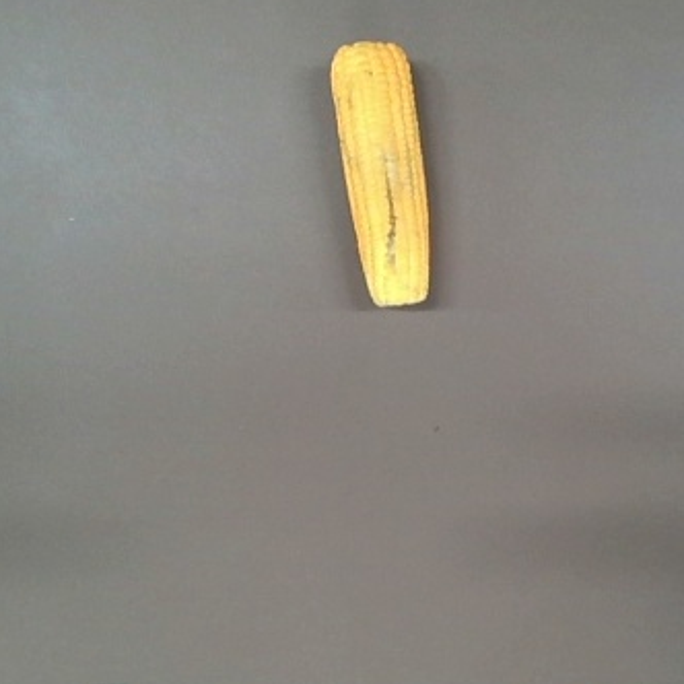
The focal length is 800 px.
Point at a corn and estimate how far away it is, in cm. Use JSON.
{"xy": [371, 73], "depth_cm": 45.1}
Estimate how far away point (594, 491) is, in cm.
56.2
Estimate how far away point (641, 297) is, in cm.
53.3
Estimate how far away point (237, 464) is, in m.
0.553
